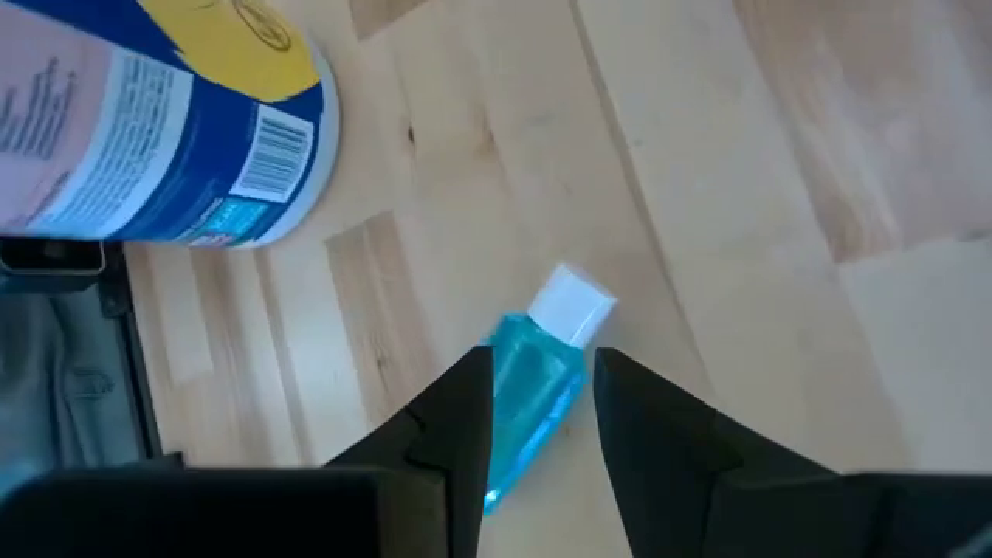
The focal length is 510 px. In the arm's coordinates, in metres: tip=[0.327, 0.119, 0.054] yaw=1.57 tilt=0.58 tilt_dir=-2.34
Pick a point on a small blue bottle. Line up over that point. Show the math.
Small blue bottle: at (538, 340)
Going straight down, the gripper lands at: (611, 341)
Gap right in the picture: about -0.015 m
Gap up in the picture: about 0.002 m
Picture right, in the arm's axes = (cos(yaw), sin(yaw)) = (cos(1.57), sin(1.57)) = (0.001, 1.000)
Picture up, in the arm's axes = (-sin(yaw), cos(yaw)) = (-1.000, 0.001)
Move = gap right * picture right + gap up * picture up = -0.015 * (0.001, 1.000) + 0.002 * (-1.000, 0.001) = (-0.002, -0.015) m
Goal = tip + move = (0.327, 0.119) + (-0.002, -0.015) = (0.325, 0.104) m
Distance to move = sqrt((-0.002)^2 + (-0.015)^2) = 0.015 m
Lined up before the move (within 0.02 m)? 0.015 < 0.02, so yes
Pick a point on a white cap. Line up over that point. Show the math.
White cap: at (574, 303)
Going straight down, the gripper lands at: (611, 341)
Gap right in the picture: about -0.005 m
Gap up in the picture: about 0.013 m
Picture right, in the arm's axes = (cos(yaw), sin(yaw)) = (cos(1.57), sin(1.57)) = (0.001, 1.000)
Picture up, in the arm's axes = (-sin(yaw), cos(yaw)) = (-1.000, 0.001)
Move = gap right * picture right + gap up * picture up = -0.005 * (0.001, 1.000) + 0.013 * (-1.000, 0.001) = (-0.013, -0.005) m
Goal = tip + move = (0.327, 0.119) + (-0.013, -0.005) = (0.314, 0.114) m
Distance to move = sqrt((-0.013)^2 + (-0.005)^2) = 0.014 m
Lined up before the move (within 0.02 m)? 0.014 < 0.02, so yes
